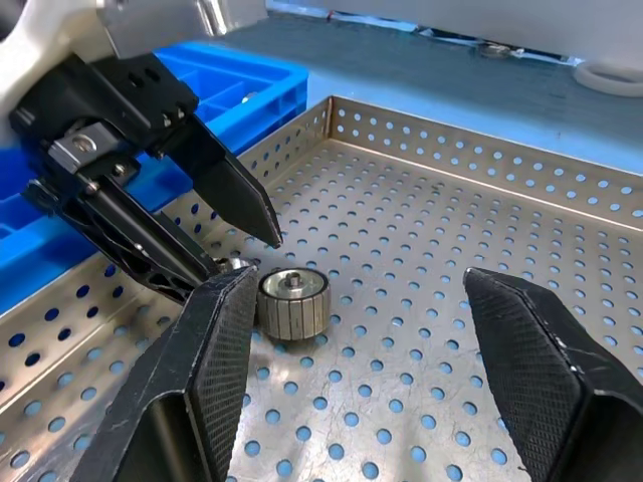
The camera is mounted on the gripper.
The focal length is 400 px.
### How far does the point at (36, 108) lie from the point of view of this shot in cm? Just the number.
12.7

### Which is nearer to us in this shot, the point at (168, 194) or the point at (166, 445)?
point at (166, 445)

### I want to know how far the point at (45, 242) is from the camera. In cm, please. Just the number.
15.9

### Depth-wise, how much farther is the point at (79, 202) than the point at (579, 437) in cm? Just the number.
7.6

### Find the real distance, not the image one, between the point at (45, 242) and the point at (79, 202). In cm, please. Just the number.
3.8

